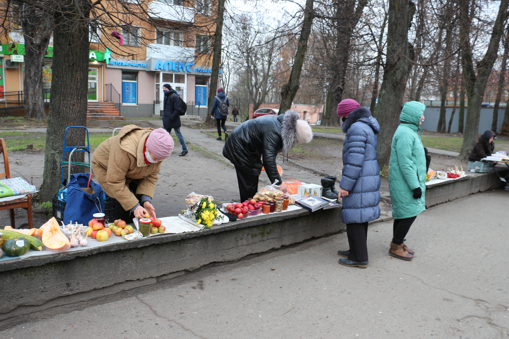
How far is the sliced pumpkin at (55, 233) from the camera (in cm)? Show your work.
Edges: (47, 221), (65, 250)
Actual span ≈ 28.7 cm
Apparent span = √((65 − 47)² + (250 − 221)²) = 34 px
Focal length ≈ 360 px
Distance from the camera = focal length × actual span ÷ apparent span = 360 × 28.7 ÷ 34 = 303.9 cm
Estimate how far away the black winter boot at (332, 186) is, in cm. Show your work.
Edges: (328, 175), (337, 194)
Actual span ≈ 32.0 cm
Apparent span = √((337 − 328)² + (194 − 175)²) = 21 px
Distance from the camera = focal length × actual span ÷ apparent span = 360 × 32.0 ÷ 21 = 548.6 cm
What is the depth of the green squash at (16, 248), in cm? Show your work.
Edges: (3, 248), (30, 245)
Actual span ≈ 21.6 cm
Apparent span = √((30 − 3)² + (248 − 245)²) = 27 px
Distance from the camera = focal length × actual span ÷ apparent span = 360 × 21.6 ÷ 27 = 288.0 cm
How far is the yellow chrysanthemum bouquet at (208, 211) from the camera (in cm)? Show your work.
Edges: (207, 197), (207, 228)
Actual span ≈ 33.1 cm
Apparent span = 228 − 197 = 31 px
Distance from the camera = focal length × actual span ÷ apparent span = 360 × 33.1 ÷ 31 = 384.4 cm
